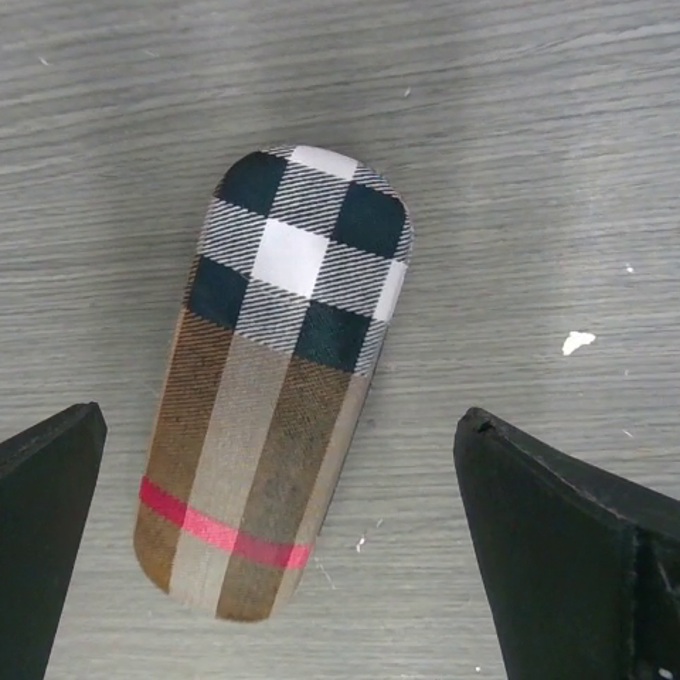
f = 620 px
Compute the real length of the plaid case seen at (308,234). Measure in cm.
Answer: The span of the plaid case seen at (308,234) along its longest direction is 15.1 cm.
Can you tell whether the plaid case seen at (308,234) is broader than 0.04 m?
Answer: Yep.
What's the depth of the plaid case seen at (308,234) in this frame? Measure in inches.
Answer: The range from the camera to the plaid case seen at (308,234) is 6.5 in.
